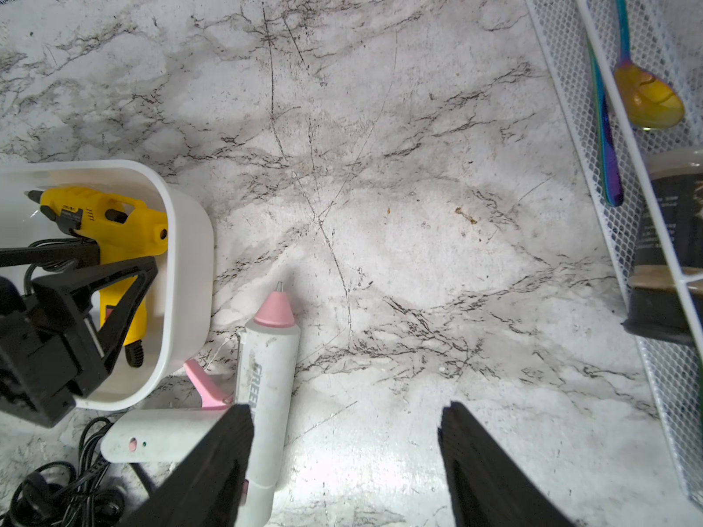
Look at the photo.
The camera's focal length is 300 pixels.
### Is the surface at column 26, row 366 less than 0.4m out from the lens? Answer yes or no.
yes

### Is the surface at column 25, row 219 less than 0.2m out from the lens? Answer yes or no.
no

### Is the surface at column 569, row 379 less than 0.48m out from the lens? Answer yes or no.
yes

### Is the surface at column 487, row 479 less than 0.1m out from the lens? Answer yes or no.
yes

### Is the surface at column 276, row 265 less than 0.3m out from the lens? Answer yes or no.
yes

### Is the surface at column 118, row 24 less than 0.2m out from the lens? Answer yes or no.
no

